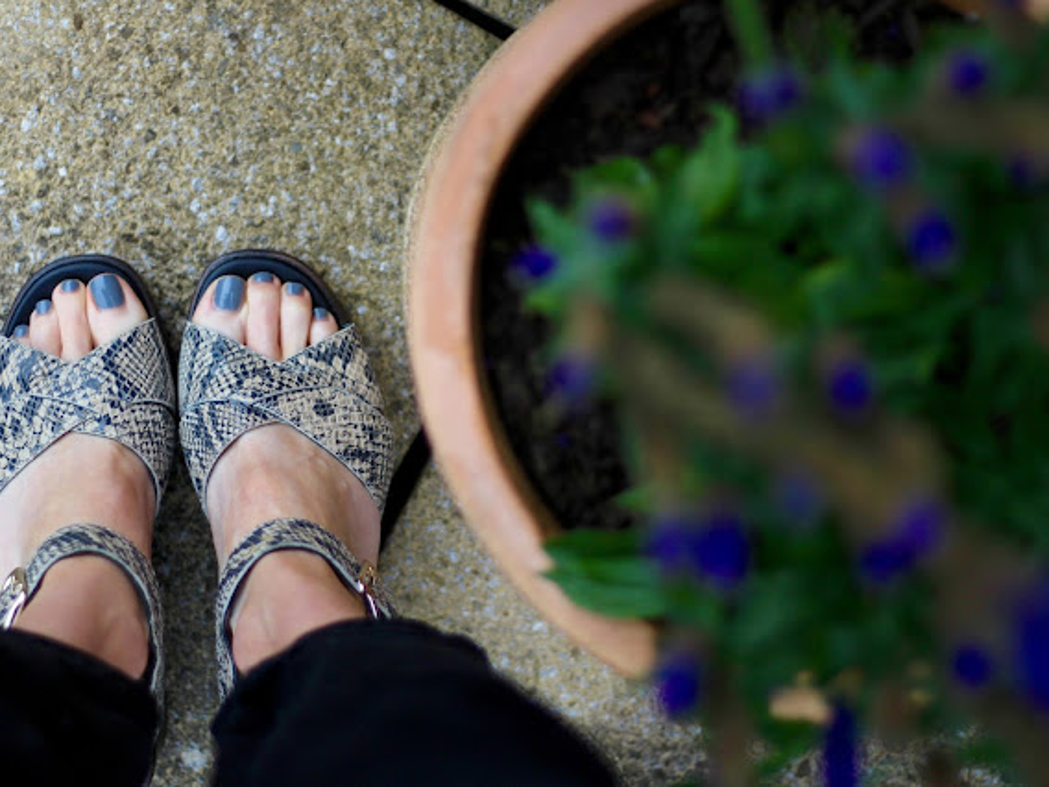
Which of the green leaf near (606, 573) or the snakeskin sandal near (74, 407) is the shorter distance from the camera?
It's the green leaf.

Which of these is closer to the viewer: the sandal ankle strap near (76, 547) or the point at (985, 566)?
Pretty sure it's the point at (985, 566).

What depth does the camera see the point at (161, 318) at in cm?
66 cm or so.

